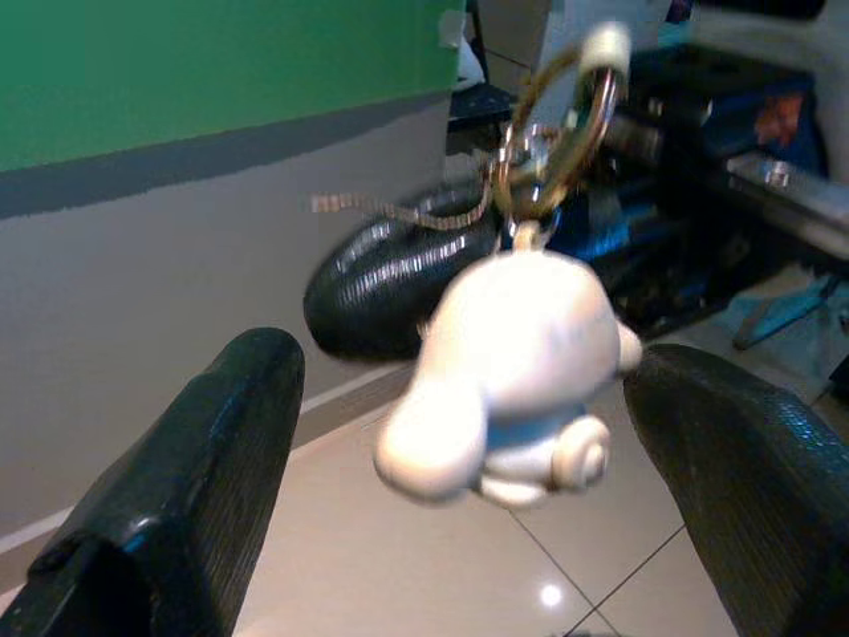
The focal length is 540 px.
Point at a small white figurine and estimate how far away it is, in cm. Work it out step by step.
Pixel: (525, 339)
Edge pixels: (475, 490), (577, 262)
Apparent size = √((577 - 475)² + (490 - 262)²) = 250 px
True size ≈ 3.8 cm
Depth = focal length · true size / apparent size = 540 · 3.8 / 250 = 8.2 cm
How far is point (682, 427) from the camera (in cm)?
8.5
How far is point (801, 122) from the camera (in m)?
0.11
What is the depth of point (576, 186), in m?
0.10
